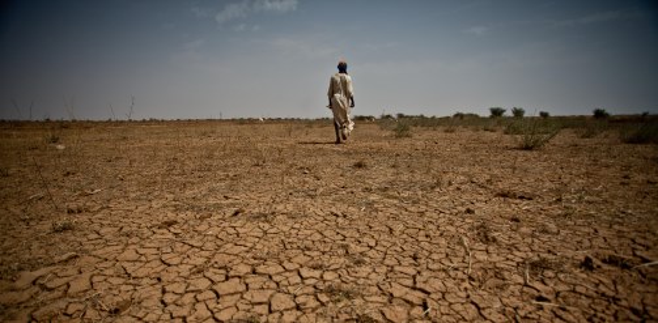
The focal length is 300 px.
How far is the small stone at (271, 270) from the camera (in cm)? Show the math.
Edge pixels: (255, 271), (283, 268)
Real size: about 18.8 cm
Size in pixels = sqrt((283 - 255)^2 + (271 - 268)^2) = 28 px
Depth = focal length * real size / size in pixels = 300 * 18.8 / 28 = 201.4 cm
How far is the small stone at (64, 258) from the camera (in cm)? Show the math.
Edge pixels: (54, 262), (77, 253)
Real size: about 17.1 cm
Size in pixels = sqrt((77 - 54)^2 + (262 - 253)^2) = 25 px
Depth = focal length * real size / size in pixels = 300 * 17.1 / 25 = 205.2 cm
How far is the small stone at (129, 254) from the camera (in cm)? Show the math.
Edge pixels: (116, 257), (139, 256)
Real size: about 16.7 cm
Size in pixels = sqrt((139 - 116)^2 + (257 - 256)^2) = 23 px
Depth = focal length * real size / size in pixels = 300 * 16.7 / 23 = 217.8 cm
